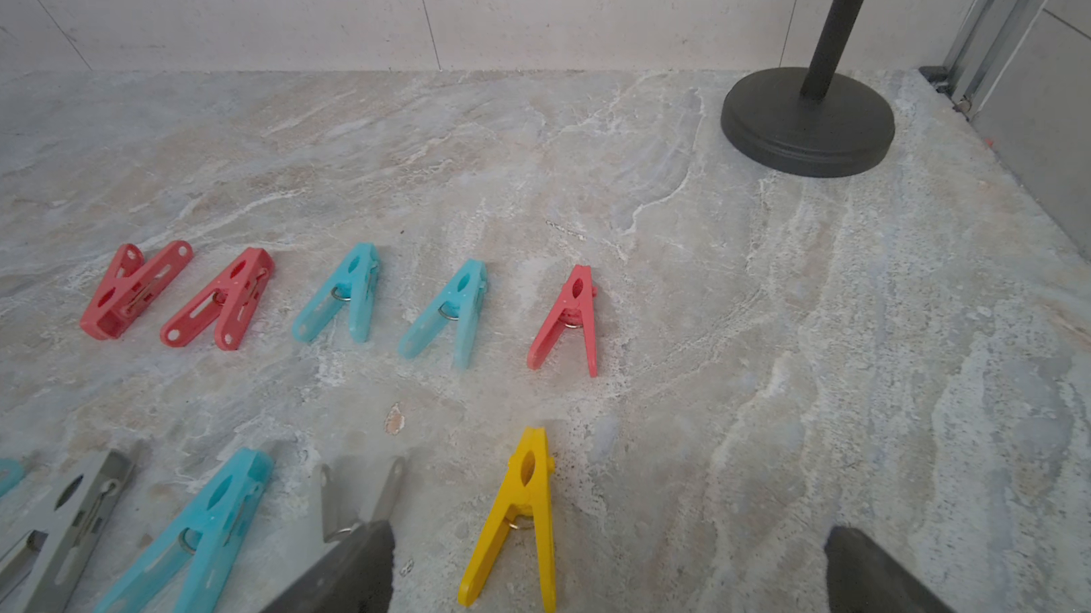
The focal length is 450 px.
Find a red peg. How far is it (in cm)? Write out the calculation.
Position in the image: (225, 300)
Edge pixels: (205, 287), (245, 331)
Apparent size = sqrt((245 - 205)^2 + (331 - 287)^2) = 59 px
Real size: about 2.9 cm
Depth = focal length * real size / apparent size = 450 * 2.9 / 59 = 22.1 cm
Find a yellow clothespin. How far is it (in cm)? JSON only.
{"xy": [525, 487], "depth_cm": 15.9}
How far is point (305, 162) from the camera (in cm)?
30.9
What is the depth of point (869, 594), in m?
0.078
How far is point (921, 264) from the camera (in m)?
0.236
